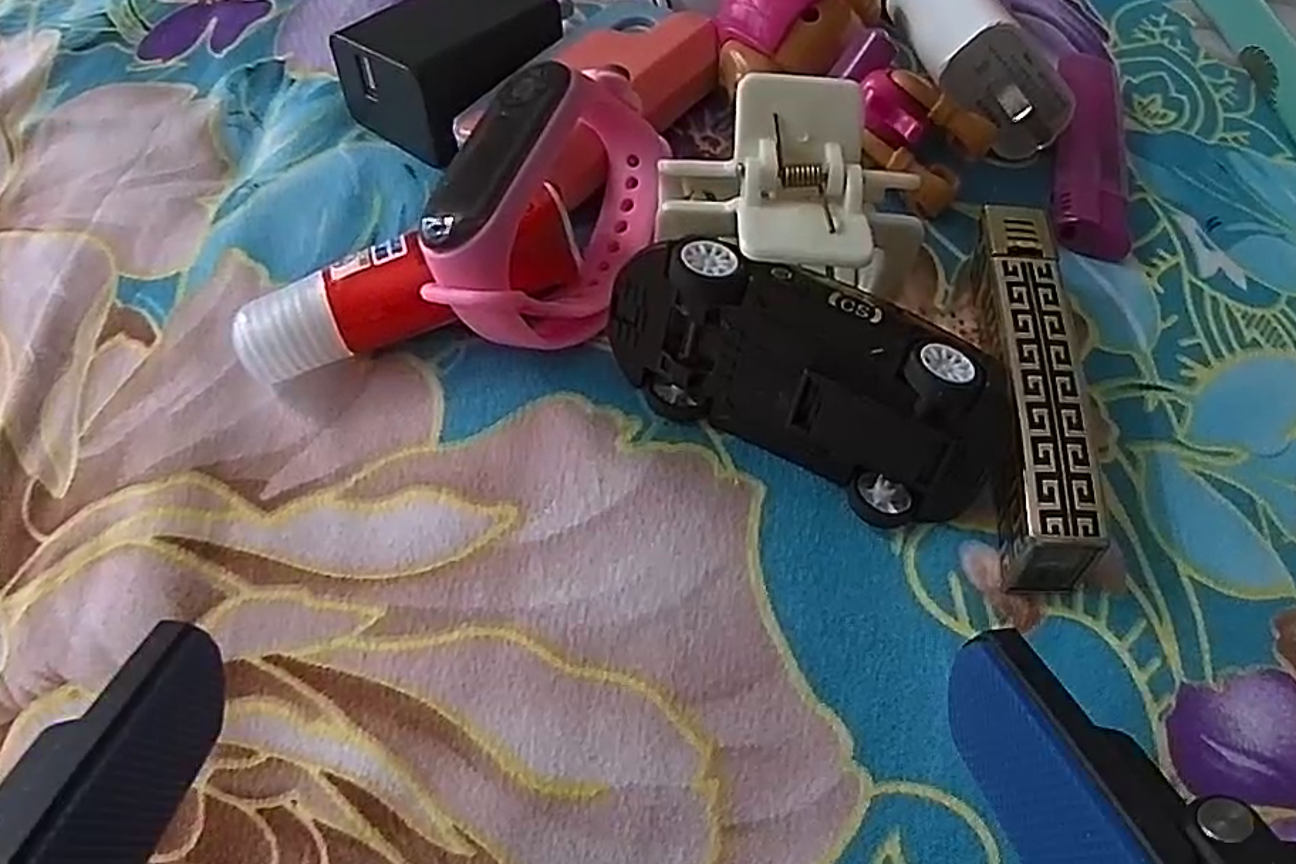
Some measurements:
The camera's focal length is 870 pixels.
Input: Should the camera pan left to bring the black charger cube at (418, 61) to the centre of the shot? Answer in JSON.
Output: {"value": "yes"}
Input: Discarding the one that sits higher in the picture, which of the black charger cube at (418, 61) or the black toy car is kept? Answer in JSON.
Output: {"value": "the black toy car"}
Input: After trading the spots of the black toy car and the pink smartwatch, which way would the black toy car have moved in the picture, left or right? Answer in JSON.
Output: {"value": "left"}
Input: With a barrier placed midway between the black toy car and the black charger cube at (418, 61), which side of it in the image, right or left, would the arm reach to grab the black charger cube at (418, 61)? Answer in JSON.
Output: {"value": "left"}
